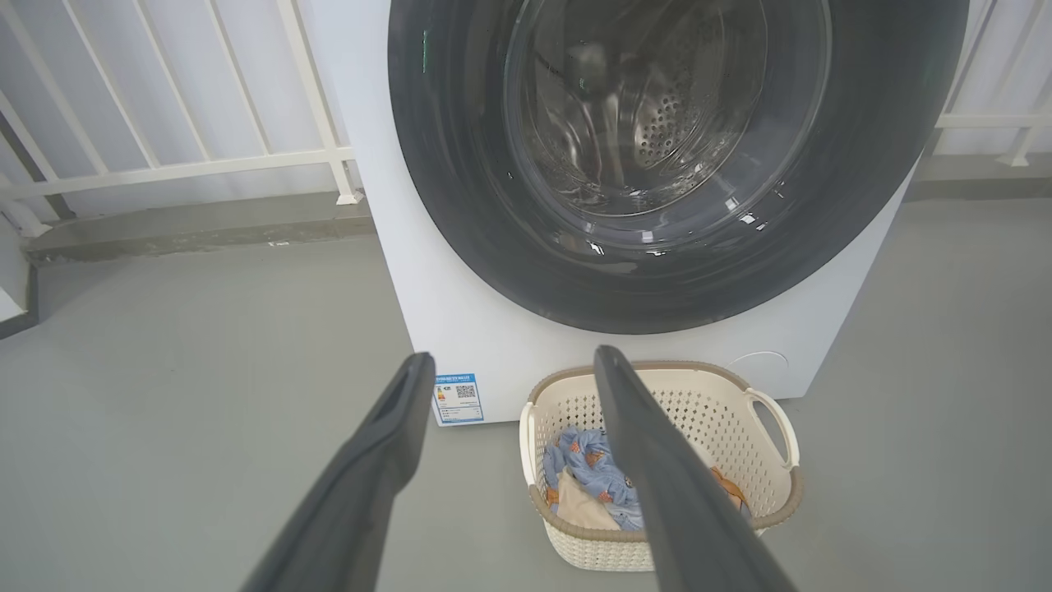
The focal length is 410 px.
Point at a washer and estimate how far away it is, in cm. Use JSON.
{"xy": [637, 157], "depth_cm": 44.5}
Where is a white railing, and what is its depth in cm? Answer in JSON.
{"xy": [330, 154], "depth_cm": 114.6}
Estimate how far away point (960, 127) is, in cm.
121.2
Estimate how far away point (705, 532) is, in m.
0.06
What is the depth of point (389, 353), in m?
0.79
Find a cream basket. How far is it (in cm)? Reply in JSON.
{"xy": [707, 397], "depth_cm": 54.3}
